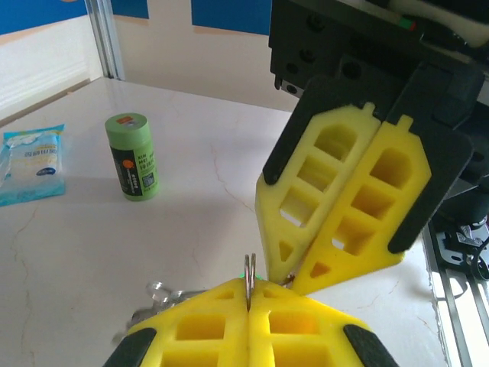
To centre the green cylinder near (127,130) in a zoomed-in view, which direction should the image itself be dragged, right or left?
Right
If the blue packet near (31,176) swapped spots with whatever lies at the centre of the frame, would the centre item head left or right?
Left
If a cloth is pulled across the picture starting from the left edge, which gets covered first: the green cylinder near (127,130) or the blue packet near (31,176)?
The blue packet
